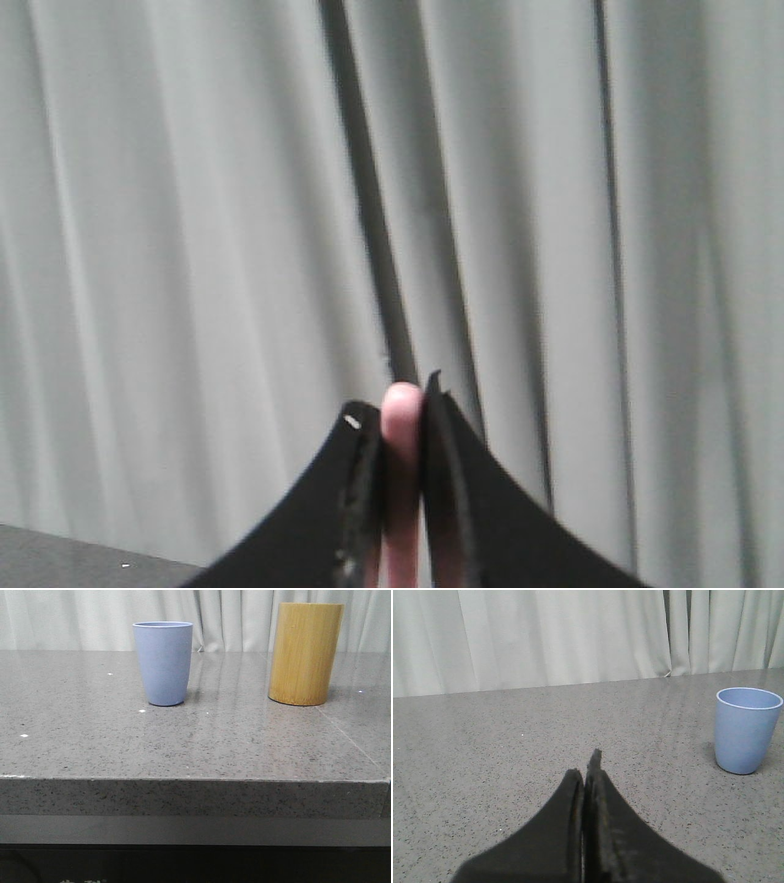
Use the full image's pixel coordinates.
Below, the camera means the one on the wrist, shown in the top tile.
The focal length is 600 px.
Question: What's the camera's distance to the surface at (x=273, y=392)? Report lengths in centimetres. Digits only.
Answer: 71.7

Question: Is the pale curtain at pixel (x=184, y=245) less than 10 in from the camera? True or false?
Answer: False

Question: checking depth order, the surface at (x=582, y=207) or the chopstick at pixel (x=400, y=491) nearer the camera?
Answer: chopstick at pixel (x=400, y=491)

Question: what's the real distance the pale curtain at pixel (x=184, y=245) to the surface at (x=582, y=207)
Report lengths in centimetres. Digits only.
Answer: 45.7

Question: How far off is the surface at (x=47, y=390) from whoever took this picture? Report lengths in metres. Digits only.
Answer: 0.879

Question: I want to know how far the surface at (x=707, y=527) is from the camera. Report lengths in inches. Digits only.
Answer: 23.3

